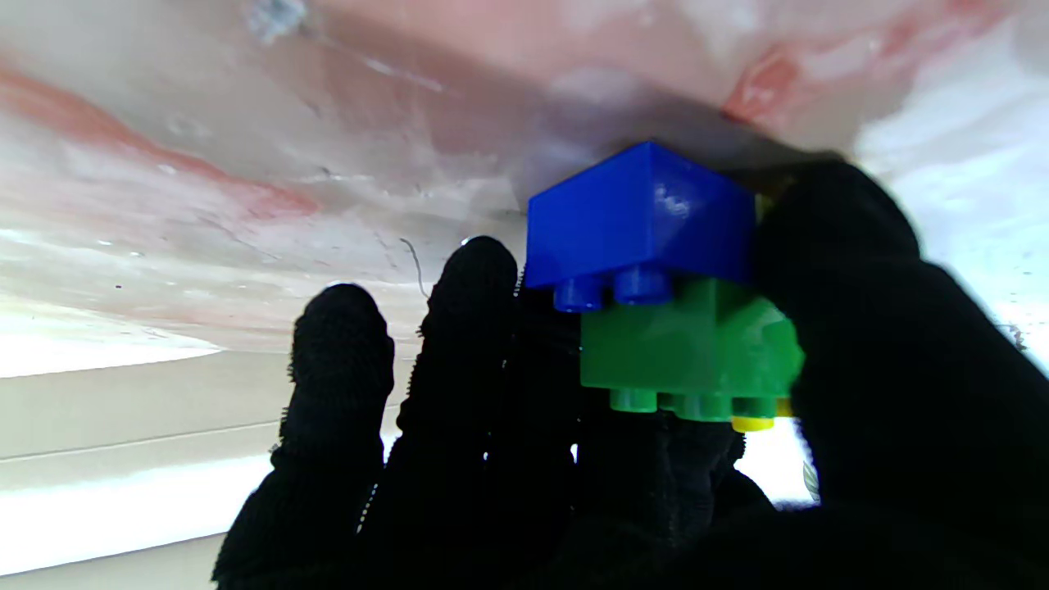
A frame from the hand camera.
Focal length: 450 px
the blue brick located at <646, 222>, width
around 2.5 centimetres

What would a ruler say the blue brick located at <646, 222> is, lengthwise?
around 4.1 centimetres

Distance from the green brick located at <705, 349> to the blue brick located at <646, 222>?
around 2.3 centimetres

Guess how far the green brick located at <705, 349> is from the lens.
around 7.3 centimetres

